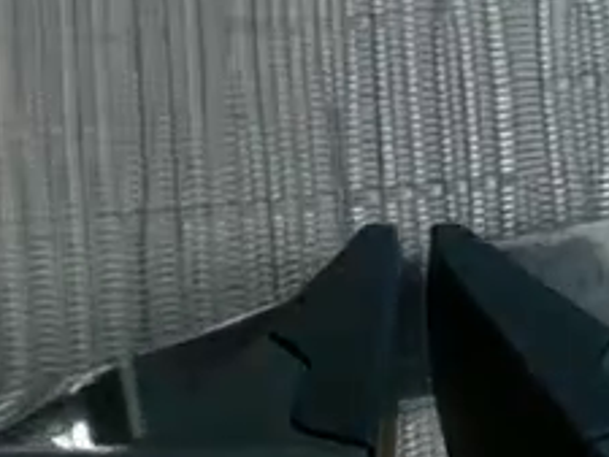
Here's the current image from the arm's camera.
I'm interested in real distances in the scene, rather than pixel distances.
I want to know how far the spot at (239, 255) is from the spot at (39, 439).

1.4 in.

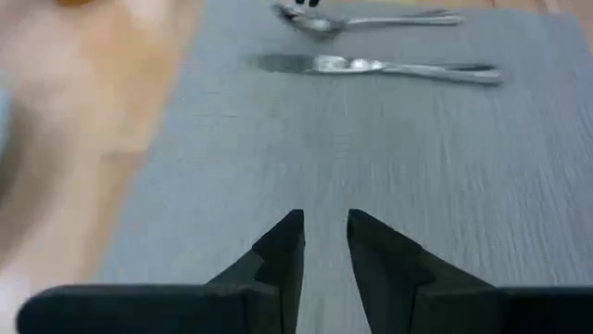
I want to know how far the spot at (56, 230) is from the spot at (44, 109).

4.4 in.

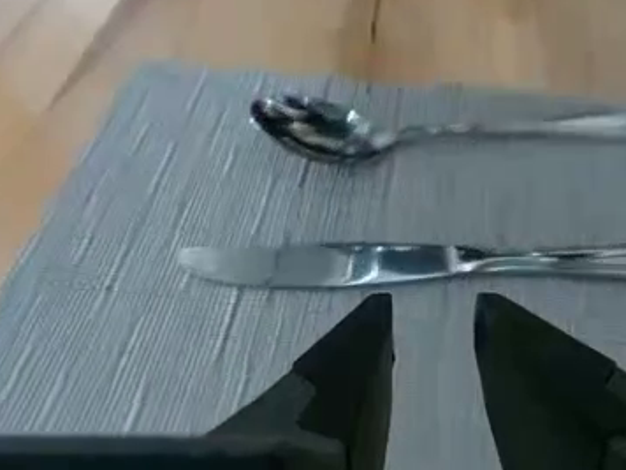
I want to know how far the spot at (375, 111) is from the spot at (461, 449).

5.9 in.

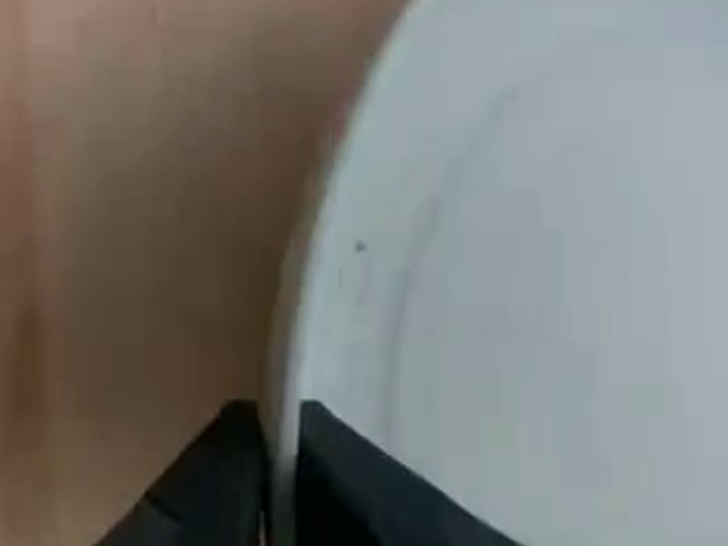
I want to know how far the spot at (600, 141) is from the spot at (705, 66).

1.0 in.

